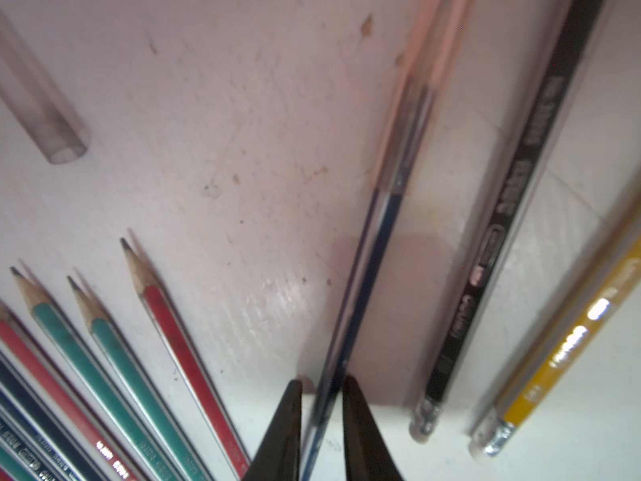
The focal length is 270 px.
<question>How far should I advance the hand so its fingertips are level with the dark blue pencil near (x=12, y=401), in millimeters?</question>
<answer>About 26 mm along the axis.</answer>
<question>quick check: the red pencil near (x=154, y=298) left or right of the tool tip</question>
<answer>Confirmed: left.</answer>
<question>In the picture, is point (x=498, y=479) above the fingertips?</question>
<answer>No.</answer>
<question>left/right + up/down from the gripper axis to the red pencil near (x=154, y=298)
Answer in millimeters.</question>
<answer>It's 62 mm to the left and 27 mm up in the gripper's frame.</answer>
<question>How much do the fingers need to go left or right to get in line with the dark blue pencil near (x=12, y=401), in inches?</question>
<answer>Maybe 6.4 in to the left.</answer>
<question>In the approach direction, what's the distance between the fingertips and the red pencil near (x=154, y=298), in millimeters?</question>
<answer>15 mm or so.</answer>
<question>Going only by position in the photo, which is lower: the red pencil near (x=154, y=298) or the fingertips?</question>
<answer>The fingertips are lower in the photo.</answer>
